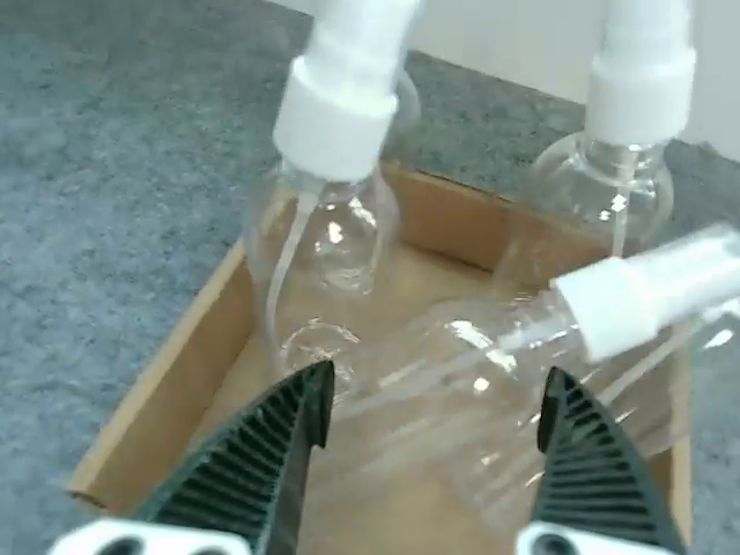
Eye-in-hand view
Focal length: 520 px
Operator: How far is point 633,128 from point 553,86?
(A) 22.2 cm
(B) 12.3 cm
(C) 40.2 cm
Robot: (A) 22.2 cm
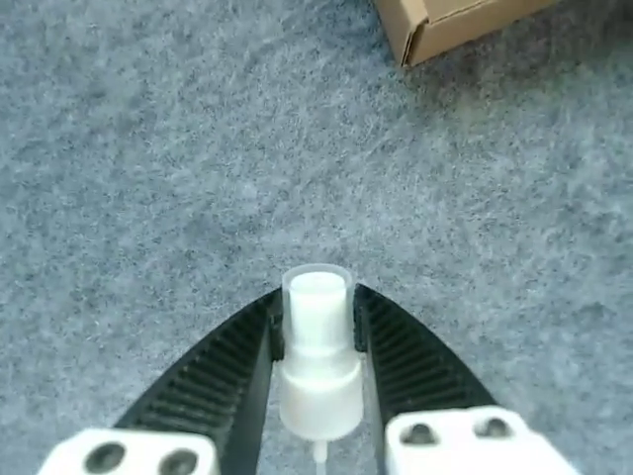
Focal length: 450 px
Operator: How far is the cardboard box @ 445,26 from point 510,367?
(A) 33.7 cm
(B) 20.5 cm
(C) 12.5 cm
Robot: (C) 12.5 cm
